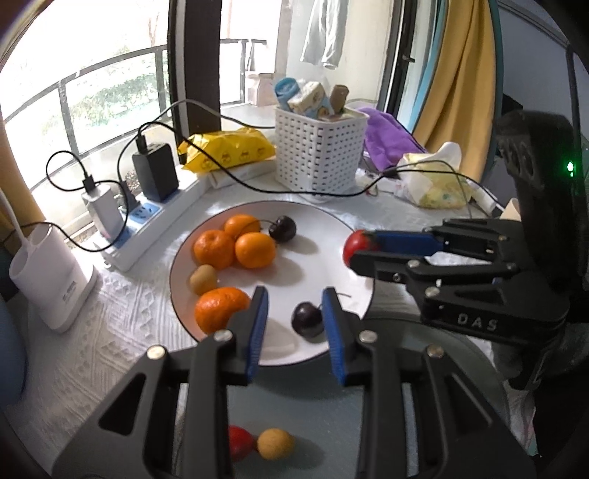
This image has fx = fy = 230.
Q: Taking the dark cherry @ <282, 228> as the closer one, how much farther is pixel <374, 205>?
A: about 8.3 cm
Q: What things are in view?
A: There is a plate of toy-like fruit, a grey tray, a white basket, black cables, yellow packets, curtains and black robot grippers.
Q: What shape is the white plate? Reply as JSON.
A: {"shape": "round"}
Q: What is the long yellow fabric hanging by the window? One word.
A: Curtain
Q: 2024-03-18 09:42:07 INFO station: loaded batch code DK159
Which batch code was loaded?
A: Batch code DK159
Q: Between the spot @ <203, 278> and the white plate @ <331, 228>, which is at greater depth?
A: the white plate
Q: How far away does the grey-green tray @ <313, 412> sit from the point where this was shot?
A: about 12.7 cm
